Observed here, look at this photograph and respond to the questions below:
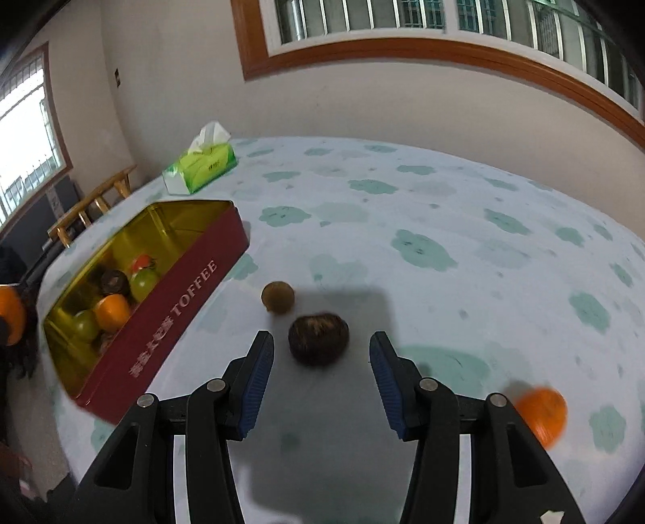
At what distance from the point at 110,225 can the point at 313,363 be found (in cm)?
54.4

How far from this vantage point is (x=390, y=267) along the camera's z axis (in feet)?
0.69

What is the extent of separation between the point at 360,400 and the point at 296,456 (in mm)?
51

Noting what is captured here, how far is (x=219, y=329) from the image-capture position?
18.1 centimetres

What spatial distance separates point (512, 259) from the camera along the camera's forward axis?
197 mm

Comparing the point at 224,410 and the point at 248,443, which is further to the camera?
the point at 248,443

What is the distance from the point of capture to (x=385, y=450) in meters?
0.11

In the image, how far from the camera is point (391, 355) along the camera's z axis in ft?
0.31

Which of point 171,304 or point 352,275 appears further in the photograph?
point 352,275

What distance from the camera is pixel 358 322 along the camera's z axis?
6.86 inches

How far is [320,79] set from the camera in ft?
2.01

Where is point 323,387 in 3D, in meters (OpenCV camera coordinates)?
(0.001, 0.070, 0.142)

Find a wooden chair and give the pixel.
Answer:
(95,198)

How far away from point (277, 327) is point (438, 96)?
68.0 centimetres

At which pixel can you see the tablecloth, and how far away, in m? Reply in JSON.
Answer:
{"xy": [444, 226], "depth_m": 0.244}

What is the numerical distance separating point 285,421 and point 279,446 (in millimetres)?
16

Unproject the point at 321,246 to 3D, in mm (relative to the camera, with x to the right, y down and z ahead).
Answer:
(1, -27, 240)

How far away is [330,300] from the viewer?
19.2cm

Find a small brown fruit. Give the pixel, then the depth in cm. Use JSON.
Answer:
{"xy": [277, 297], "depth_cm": 17.7}

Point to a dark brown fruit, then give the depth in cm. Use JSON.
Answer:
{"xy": [319, 339], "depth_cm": 14.4}

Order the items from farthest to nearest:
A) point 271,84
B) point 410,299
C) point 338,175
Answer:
point 271,84 > point 338,175 > point 410,299
